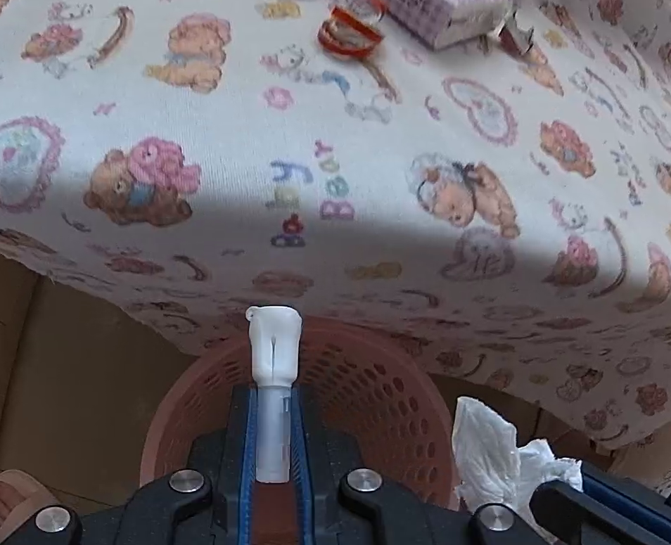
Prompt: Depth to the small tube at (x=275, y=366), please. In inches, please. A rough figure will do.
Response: 5 in

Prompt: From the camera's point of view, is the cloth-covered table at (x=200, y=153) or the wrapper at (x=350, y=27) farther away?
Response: the wrapper

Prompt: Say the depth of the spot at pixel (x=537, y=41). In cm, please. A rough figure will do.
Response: 20 cm

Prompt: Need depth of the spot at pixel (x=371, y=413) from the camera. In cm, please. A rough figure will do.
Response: 41 cm

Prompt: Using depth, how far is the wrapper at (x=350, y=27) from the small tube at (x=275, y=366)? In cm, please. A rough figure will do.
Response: 12 cm

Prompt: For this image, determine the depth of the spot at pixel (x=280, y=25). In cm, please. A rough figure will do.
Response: 15 cm

